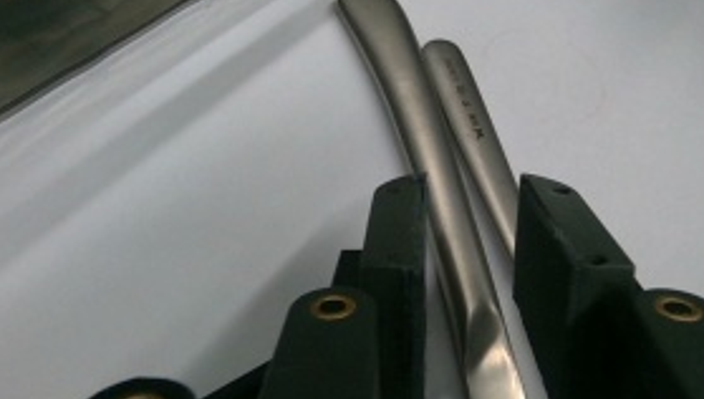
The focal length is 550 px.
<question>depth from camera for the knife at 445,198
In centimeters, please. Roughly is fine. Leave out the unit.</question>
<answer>13</answer>
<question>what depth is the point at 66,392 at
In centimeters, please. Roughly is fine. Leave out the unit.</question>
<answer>11</answer>
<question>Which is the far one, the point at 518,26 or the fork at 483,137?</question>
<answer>point at 518,26</answer>
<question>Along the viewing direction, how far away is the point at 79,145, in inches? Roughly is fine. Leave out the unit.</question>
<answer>5</answer>
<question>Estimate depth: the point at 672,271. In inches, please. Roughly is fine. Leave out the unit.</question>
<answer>5</answer>
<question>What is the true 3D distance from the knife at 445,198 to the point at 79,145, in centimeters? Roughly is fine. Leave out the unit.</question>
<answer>9</answer>
